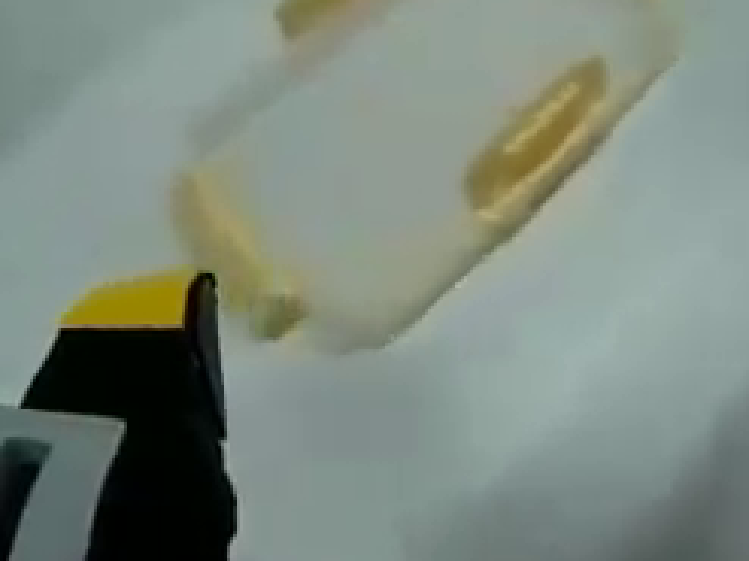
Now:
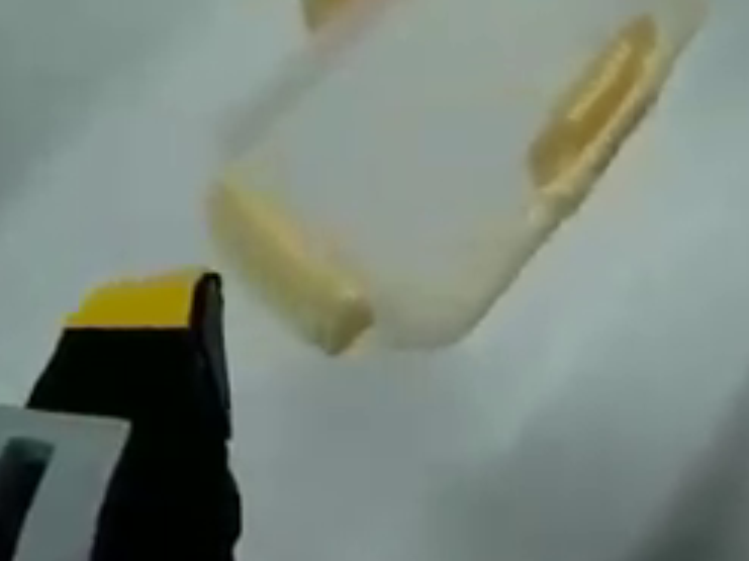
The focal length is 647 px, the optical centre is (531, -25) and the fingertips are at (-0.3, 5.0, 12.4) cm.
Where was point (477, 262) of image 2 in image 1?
[413, 272]
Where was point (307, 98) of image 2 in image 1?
[277, 105]
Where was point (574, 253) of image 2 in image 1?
[509, 275]
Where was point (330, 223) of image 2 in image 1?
[281, 223]
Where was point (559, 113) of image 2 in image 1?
[497, 145]
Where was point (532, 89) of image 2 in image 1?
[484, 118]
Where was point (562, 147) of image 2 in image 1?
[498, 176]
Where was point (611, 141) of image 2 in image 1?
[551, 176]
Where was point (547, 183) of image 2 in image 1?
[482, 208]
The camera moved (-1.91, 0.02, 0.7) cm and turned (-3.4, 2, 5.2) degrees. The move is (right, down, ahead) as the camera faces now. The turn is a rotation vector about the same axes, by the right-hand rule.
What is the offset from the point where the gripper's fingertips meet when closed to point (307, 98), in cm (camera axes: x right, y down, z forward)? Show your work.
In image 1: (277, 105)
Lens distortion: too large to triangulate
Estimated depth ≈ 21.9 cm
Right of the camera ≈ -8.0 cm
Down from the camera ≈ 4.4 cm
Offset = (right, down, depth) - fingertips = (-8.0, 4.4, 21.9) - (-0.3, 5.0, 12.4) = (-7.7, -0.6, 9.5) cm
Would closing now pinch that exact spot? no
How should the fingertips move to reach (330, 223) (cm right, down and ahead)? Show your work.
In image 1: (281, 223)
Lens distortion: too large to triangulate
Estimated depth ≈ 18.7 cm
Right of the camera ≈ -6.4 cm
Down from the camera ≈ 7.9 cm
Offset = (right, down, depth) - fingertips = (-6.4, 7.9, 18.7) - (-0.3, 5.0, 12.4) = (-6.1, 2.9, 6.3) cm
Would closing now pinch that exact spot? no
